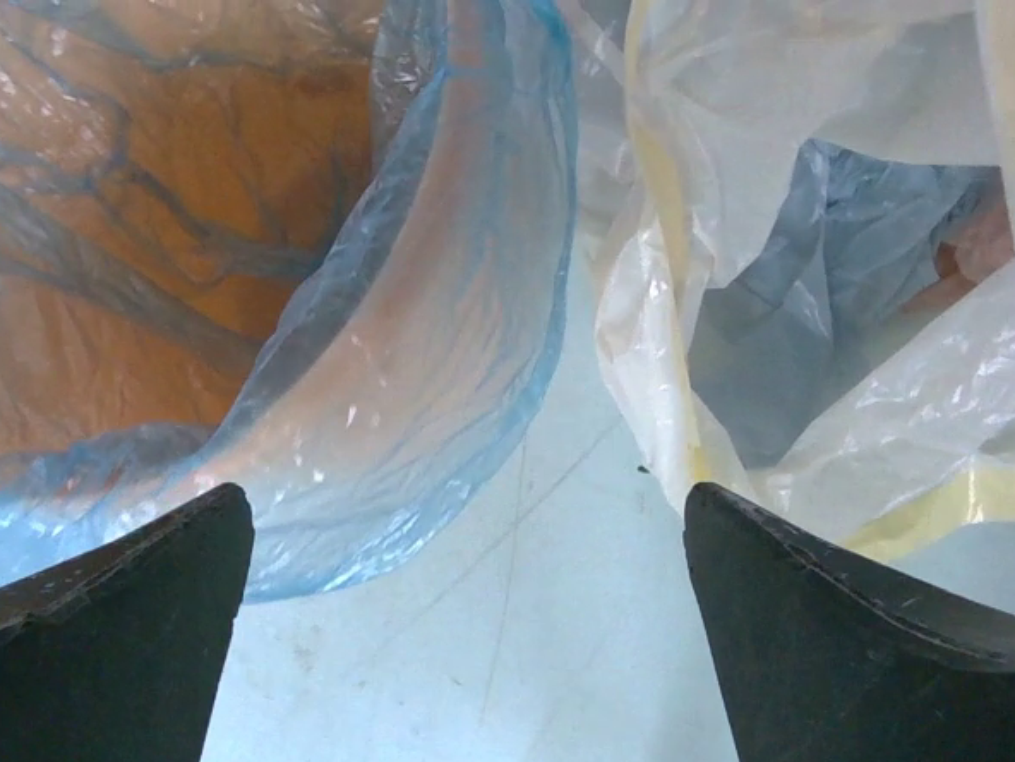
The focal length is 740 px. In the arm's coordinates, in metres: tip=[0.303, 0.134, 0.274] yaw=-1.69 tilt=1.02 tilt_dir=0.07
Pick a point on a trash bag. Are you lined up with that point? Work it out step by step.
Trash bag: pixel (422, 378)
Where the gripper would land if lowered straight down: (598, 489)
Gap right in the image ≈ -0.020 m
Gap up in the image ≈ 0.029 m
Image right, in the arm's axes = (cos(yaw), sin(yaw)) = (cos(-1.69), sin(-1.69)) = (-0.119, -0.993)
Image up, in the arm's axes = (-sin(yaw), cos(yaw)) = (0.993, -0.119)
Move = gap right × image right + gap up × image up = -0.020 × (-0.119, -0.993) + 0.029 × (0.993, -0.119) = (0.031, 0.016) m
Target = tip + move = (0.303, 0.134) + (0.031, 0.016) = (0.334, 0.150) m
Distance to move = √(0.031² + 0.016²) = 0.035 m
Lined up (within 0.02 m)? 0.035 ≥ 0.02, so no
